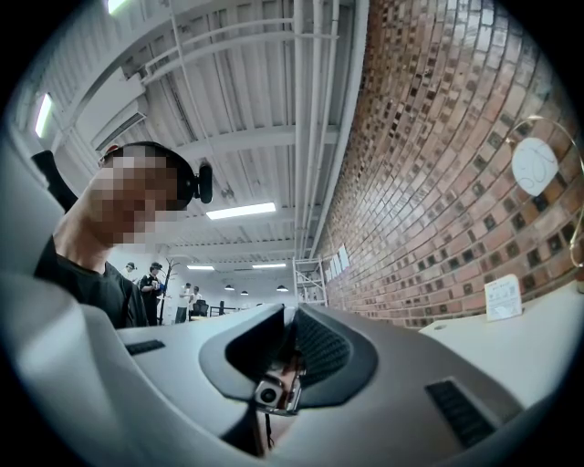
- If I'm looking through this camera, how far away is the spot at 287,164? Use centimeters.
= 210.5
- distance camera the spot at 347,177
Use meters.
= 1.409
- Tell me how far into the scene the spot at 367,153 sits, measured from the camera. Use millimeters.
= 960
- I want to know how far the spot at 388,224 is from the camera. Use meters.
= 0.835
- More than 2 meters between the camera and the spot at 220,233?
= Yep.
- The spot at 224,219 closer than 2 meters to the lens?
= Nope.
